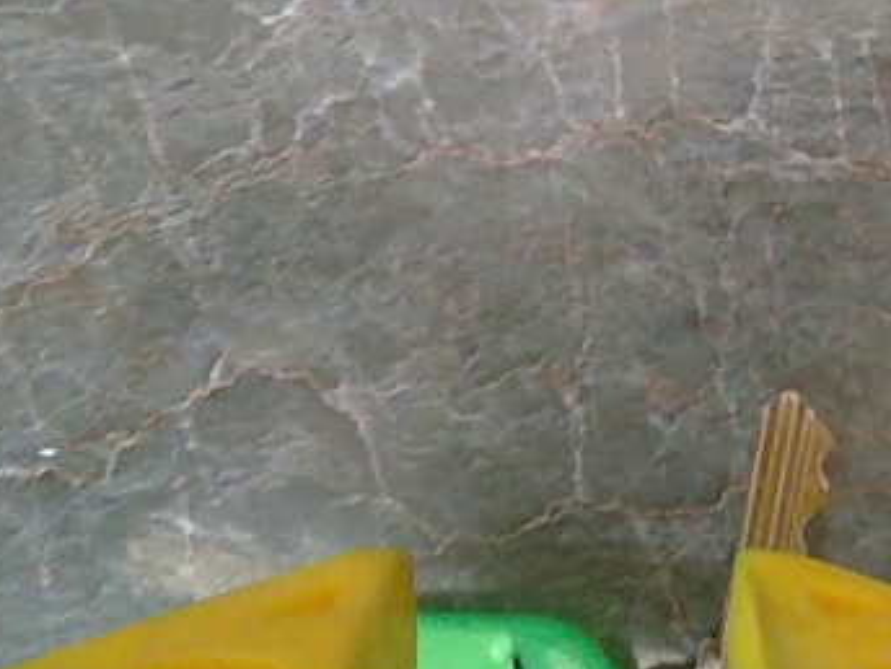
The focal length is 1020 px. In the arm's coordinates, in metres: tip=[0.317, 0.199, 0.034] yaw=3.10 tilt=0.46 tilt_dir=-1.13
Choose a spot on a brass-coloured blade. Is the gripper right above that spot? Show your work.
Brass-coloured blade: at (788, 486)
Going straight down, the gripper lands at: (611, 529)
Offset right in the image ≈ 0.019 m
Offset up in the image ≈ 0.006 m
Image right, in the arm's axes = (cos(yaw), sin(yaw)) = (cos(3.10), sin(3.10)) = (-0.999, 0.042)
Image up, in the arm's axes = (-sin(yaw), cos(yaw)) = (-0.042, -0.999)
Move = offset right * image right + offset up * image up = 0.019 * (-0.999, 0.042) + 0.006 * (-0.042, -0.999) = (-0.019, -0.005) m
Target = tip + move = (0.317, 0.199) + (-0.019, -0.005) = (0.298, 0.194) m
Length of the move = sqrt((-0.019)^2 + (-0.005)^2) = 0.01965 m
Lined up (within 0.02 m)? 0.01965 < 0.02, so yes
